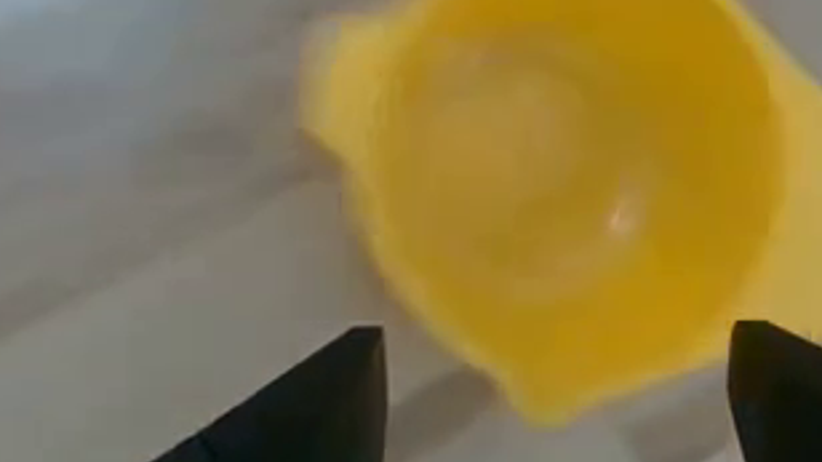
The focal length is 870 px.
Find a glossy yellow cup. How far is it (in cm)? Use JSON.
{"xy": [569, 161], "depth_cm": 16.4}
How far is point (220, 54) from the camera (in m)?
0.150
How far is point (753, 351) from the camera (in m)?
0.099
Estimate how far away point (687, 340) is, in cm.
14.0
